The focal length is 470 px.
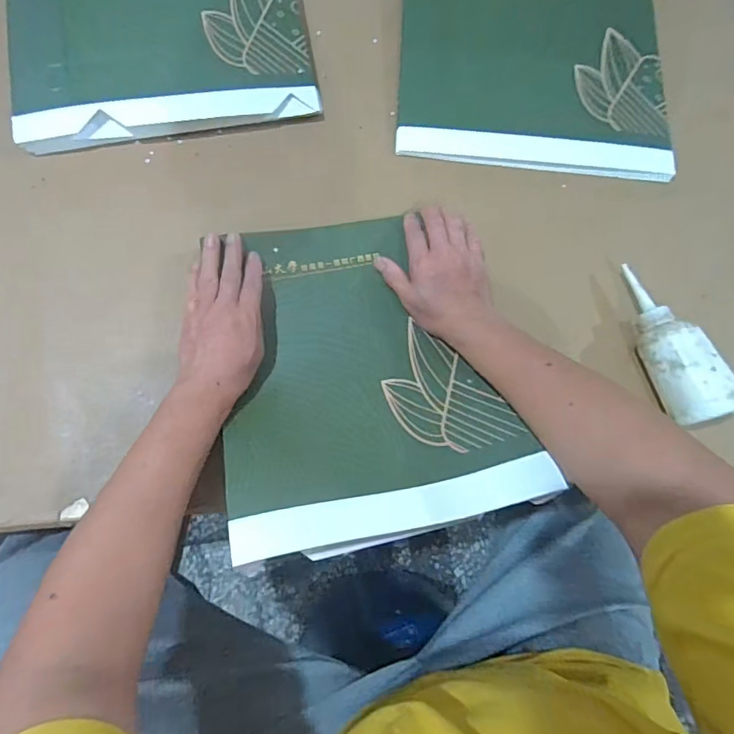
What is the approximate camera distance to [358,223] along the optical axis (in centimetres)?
50.9

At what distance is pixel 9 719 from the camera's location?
25.5cm

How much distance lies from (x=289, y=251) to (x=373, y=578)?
2.706 ft

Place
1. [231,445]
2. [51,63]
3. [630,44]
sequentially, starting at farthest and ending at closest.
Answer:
[630,44] > [51,63] > [231,445]

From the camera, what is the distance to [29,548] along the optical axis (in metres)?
0.417

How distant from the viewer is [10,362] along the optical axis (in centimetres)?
43.2

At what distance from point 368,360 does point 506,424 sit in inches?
5.60

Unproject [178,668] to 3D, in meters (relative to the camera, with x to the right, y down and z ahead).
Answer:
(-0.153, 0.241, 0.391)

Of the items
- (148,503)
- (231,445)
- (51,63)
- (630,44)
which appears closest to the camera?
(148,503)

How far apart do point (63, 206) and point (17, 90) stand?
133 mm

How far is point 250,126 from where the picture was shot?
517mm

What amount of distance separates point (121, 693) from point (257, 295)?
0.308 metres

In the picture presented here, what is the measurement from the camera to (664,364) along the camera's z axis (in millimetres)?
465

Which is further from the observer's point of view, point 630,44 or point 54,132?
point 630,44

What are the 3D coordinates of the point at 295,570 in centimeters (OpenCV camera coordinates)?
(-15.8, 43.8, 105.6)

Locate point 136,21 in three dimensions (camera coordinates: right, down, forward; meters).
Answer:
(-0.262, -0.392, 0.488)

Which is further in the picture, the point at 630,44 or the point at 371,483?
the point at 630,44

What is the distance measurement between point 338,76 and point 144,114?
23.4 cm

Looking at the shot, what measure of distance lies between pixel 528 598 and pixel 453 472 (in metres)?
0.214

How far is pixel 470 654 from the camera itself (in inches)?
18.44

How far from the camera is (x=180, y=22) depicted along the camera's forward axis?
1.637 ft

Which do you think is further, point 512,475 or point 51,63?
point 51,63

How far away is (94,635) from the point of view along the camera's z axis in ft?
0.954
